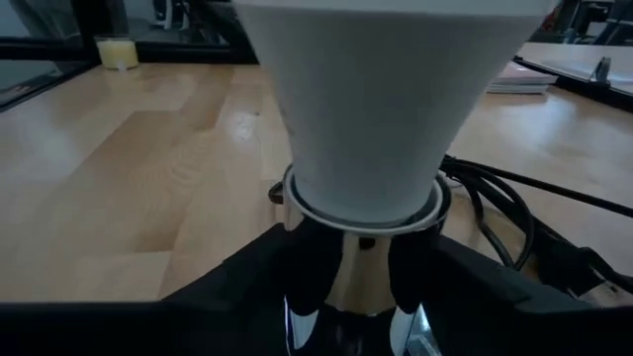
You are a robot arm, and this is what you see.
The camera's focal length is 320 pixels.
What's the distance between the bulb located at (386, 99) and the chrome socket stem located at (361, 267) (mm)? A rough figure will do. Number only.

44

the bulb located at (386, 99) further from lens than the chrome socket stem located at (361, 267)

nope

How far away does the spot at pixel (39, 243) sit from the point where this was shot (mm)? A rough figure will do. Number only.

183

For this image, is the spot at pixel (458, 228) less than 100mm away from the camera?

nope

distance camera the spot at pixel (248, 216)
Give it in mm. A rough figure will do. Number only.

212

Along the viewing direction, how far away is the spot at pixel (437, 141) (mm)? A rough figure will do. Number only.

62

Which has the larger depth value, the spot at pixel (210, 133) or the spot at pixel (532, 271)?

spot at pixel (210, 133)

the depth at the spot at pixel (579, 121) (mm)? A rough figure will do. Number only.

417

